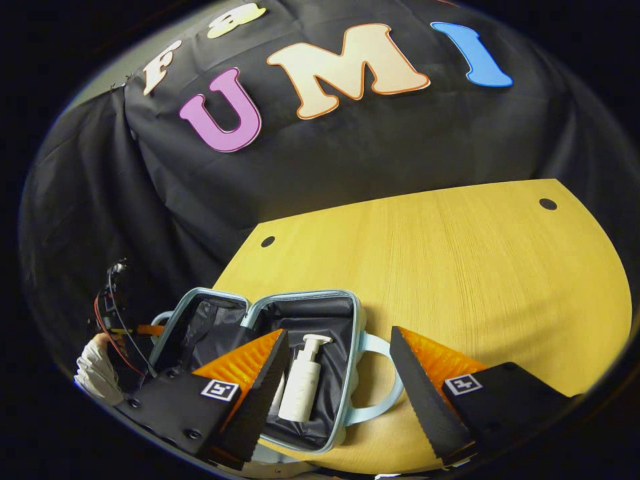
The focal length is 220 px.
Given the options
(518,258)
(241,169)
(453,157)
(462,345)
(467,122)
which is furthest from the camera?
(241,169)

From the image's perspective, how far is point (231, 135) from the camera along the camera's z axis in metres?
0.587

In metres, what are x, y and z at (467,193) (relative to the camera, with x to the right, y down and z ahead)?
(0.418, -0.157, 0.500)

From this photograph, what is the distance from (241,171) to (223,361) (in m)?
0.722

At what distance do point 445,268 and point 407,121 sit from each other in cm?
44.3

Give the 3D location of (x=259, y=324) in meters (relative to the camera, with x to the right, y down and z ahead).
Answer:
(-0.124, 0.188, 0.385)

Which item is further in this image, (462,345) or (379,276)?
(379,276)

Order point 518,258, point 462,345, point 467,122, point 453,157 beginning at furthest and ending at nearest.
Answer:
point 453,157
point 467,122
point 518,258
point 462,345

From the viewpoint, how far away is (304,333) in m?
0.345

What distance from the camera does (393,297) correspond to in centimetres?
35.6

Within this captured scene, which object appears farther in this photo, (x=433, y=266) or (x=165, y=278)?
(x=165, y=278)

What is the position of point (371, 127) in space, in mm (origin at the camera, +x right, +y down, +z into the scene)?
(135, -355, 503)

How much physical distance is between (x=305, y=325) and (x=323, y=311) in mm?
50

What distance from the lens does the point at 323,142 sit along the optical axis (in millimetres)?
566

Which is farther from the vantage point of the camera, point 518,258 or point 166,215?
point 166,215

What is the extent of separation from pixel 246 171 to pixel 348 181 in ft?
1.155

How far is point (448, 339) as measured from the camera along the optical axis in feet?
0.787

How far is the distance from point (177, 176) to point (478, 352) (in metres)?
1.113

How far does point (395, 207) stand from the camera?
1.920 ft

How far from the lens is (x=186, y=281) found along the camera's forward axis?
798 mm

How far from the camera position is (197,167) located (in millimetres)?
699

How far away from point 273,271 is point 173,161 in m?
0.693

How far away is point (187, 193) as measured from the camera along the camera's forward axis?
79.7 cm
